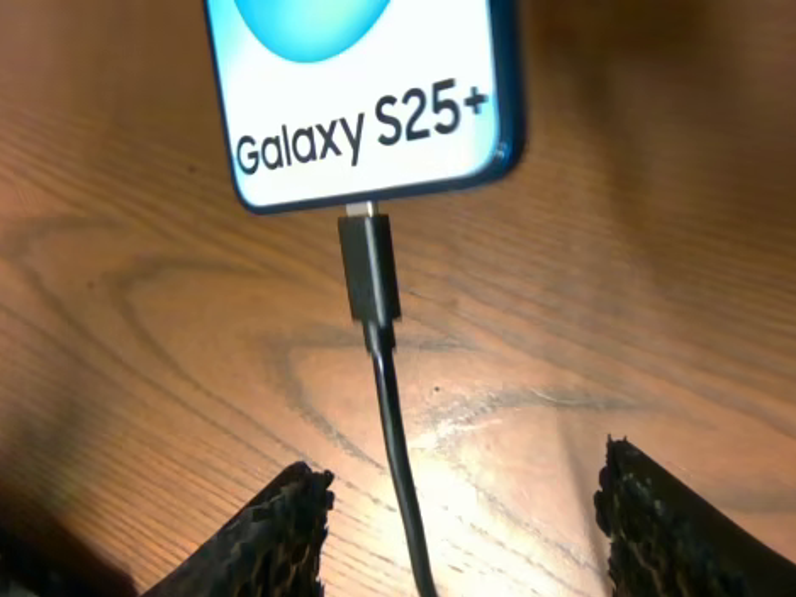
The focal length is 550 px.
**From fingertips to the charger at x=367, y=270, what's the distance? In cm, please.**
About 4.7 cm from the charger at x=367, y=270.

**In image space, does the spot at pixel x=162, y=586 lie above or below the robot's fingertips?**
In the image, the spot at pixel x=162, y=586 is below the robot's fingertips.

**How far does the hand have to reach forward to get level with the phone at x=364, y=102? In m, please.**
Approx. 0.034 m.

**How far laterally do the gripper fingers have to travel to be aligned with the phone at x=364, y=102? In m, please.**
0.014 m to the left or so.

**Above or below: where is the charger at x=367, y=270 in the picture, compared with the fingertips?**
The charger at x=367, y=270 appears above the fingertips in the picture.

